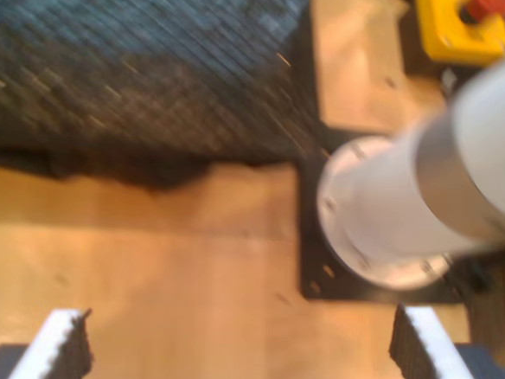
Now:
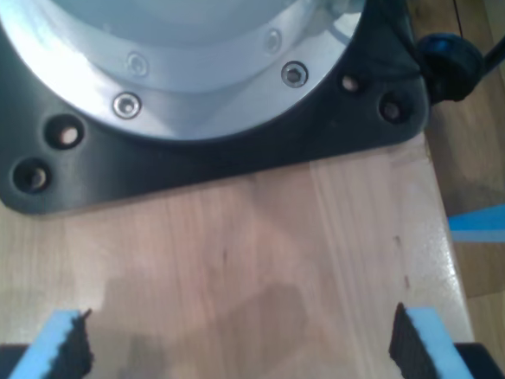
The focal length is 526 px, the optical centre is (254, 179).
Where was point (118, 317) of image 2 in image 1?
[338, 359]
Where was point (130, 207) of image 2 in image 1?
[348, 310]
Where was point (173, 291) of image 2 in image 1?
[361, 352]
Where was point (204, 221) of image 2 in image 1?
[376, 324]
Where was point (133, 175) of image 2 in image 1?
[354, 296]
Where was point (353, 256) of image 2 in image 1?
hidden
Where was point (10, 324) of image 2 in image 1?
[294, 350]
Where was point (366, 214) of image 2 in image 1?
hidden
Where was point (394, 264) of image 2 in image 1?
hidden
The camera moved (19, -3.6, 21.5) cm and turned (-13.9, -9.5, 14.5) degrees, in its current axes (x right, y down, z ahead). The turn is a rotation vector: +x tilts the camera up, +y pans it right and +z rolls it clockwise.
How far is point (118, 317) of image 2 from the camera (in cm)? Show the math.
Same point in image 1: (338, 359)
Lens distortion: small
Corrected for the turn = (338, 359) rotated by (13.9, 9.5, -14.5) degrees = (451, 194)
Shift in x = 451 - 118 = 333 px
Pixels from centre = 451 - 254 = 197 px
Depth = (focal length * move right - pixels from centre * move ahead) / shift = (526 * 19 - 197 * 21.5) / 333 = (9994 - 4235.5) / 333 = 5758.5 / 333 = 17.3 cm
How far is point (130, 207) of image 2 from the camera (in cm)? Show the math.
Same point in image 1: (348, 310)
Lens distortion: small
Corrected for the turn = (348, 310) rotated by (13.9, 9.5, -14.5) degrees = (452, 145)
Shift in x = 452 - 130 = 322 px
Pixels from centre = 452 - 254 = 198 px
Depth = (focal length * move right - pixels from centre * move ahead) / shift = (526 * 19 - 198 * 21.5) / 322 = (9994 - 4257) / 322 = 5737 / 322 = 17.8 cm
